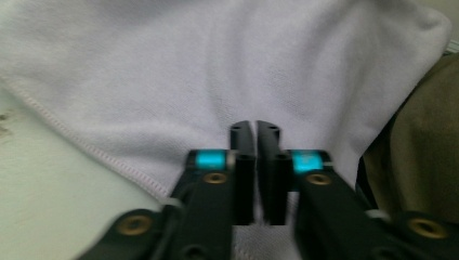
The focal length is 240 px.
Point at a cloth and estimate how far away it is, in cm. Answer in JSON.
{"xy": [139, 73], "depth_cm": 16.6}
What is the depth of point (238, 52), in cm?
17.7
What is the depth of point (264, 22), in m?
0.190
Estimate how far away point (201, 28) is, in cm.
18.6
